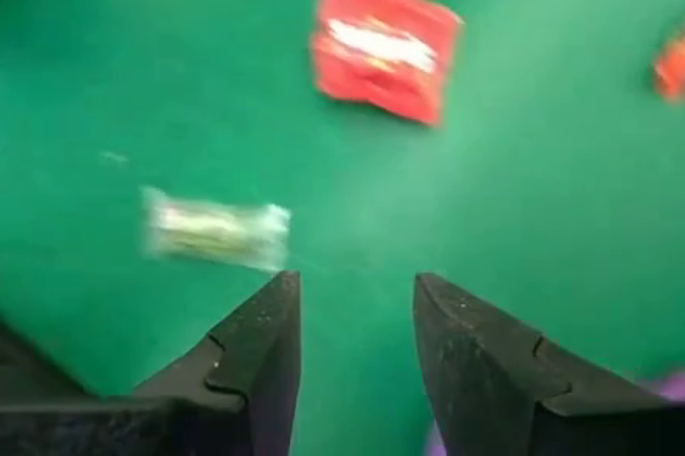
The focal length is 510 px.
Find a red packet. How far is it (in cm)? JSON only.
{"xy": [383, 38], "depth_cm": 29.5}
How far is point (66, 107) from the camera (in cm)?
29.0
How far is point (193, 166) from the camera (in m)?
0.294
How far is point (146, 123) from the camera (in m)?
0.293
